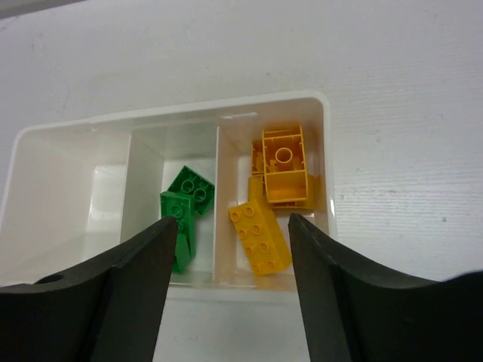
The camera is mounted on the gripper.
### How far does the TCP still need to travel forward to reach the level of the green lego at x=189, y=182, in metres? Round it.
0.11 m

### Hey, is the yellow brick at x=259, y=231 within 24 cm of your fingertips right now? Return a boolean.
true

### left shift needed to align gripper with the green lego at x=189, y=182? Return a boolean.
true

